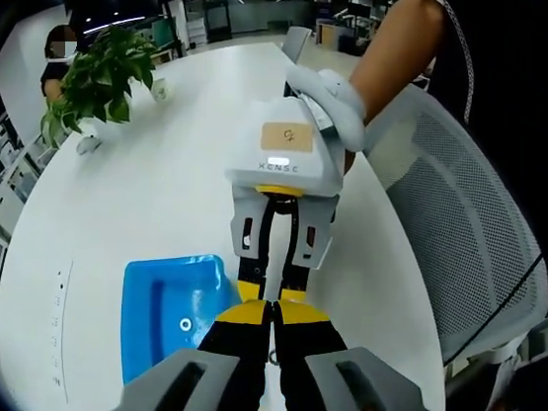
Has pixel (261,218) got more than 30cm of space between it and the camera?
No.
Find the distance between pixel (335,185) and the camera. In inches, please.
4.4
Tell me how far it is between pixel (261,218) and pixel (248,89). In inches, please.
21.7
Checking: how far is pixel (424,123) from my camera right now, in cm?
26.3
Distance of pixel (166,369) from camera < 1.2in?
No.
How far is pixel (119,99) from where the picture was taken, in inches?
14.0
